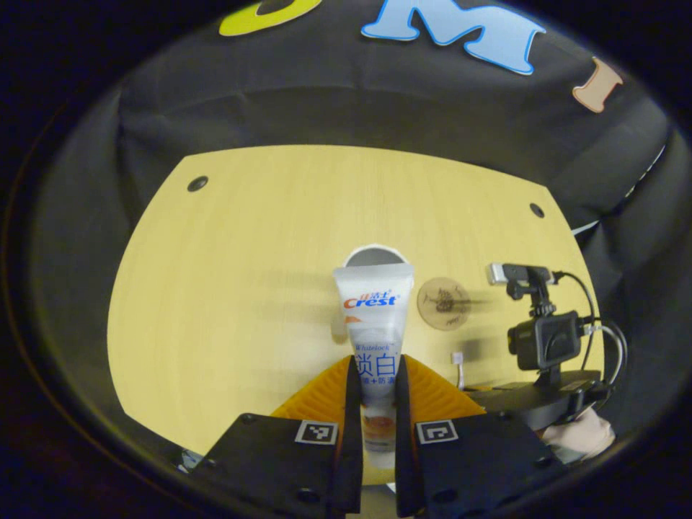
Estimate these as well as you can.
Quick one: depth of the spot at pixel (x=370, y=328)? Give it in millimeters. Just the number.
99

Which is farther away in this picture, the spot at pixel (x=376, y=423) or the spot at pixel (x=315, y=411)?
spot at pixel (x=376, y=423)

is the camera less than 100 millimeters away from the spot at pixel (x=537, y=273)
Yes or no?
No.

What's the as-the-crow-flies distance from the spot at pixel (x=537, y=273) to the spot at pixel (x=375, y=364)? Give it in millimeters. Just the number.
246

